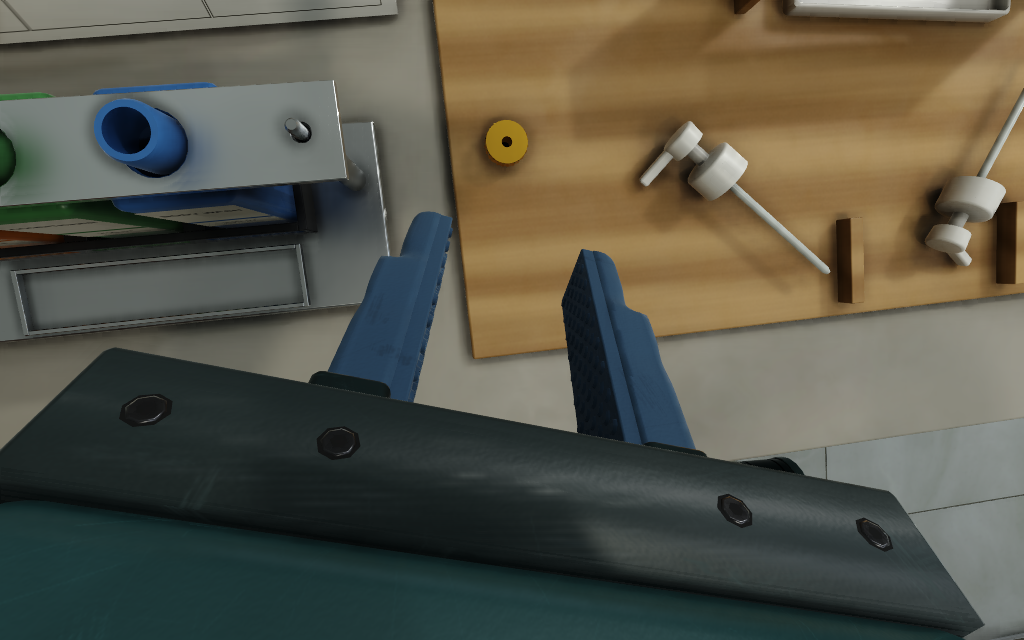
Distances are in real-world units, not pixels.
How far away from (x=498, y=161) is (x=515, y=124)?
0.99 inches

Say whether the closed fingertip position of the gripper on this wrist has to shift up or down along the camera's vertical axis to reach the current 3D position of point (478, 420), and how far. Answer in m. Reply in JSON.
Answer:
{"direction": "down", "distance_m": 0.031}

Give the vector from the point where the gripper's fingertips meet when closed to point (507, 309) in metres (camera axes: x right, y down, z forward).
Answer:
(-0.002, 0.010, 0.193)

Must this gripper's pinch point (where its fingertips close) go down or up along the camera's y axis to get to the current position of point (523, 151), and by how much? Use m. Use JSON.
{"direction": "up", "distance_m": 0.089}

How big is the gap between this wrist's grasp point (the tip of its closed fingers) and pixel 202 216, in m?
0.180

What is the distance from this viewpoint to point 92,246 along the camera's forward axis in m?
0.288

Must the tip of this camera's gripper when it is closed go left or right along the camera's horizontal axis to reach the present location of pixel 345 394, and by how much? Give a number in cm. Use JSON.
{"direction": "left", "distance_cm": 2.1}

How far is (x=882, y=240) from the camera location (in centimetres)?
37.0

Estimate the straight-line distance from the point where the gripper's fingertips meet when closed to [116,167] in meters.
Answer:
0.171

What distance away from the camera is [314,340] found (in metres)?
0.340

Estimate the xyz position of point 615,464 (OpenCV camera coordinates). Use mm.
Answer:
(14, 19, 66)

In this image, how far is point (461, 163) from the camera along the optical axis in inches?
13.03

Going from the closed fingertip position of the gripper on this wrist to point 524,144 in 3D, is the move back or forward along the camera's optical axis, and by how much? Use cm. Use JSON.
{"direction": "forward", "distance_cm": 16.8}

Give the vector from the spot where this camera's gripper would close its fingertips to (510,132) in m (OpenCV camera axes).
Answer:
(0.000, -0.100, 0.166)

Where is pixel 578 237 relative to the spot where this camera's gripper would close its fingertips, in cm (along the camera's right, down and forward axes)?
(4.6, -3.9, 19.3)

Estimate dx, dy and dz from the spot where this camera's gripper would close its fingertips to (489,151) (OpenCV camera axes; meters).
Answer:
(-0.014, -0.088, 0.166)

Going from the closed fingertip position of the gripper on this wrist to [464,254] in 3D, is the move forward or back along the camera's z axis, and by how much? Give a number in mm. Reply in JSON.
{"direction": "forward", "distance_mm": 186}

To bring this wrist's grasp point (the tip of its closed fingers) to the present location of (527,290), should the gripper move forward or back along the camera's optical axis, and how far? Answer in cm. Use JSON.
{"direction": "forward", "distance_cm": 19.3}

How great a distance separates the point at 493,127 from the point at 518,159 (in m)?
0.025

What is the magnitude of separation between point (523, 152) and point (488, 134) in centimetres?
2.4
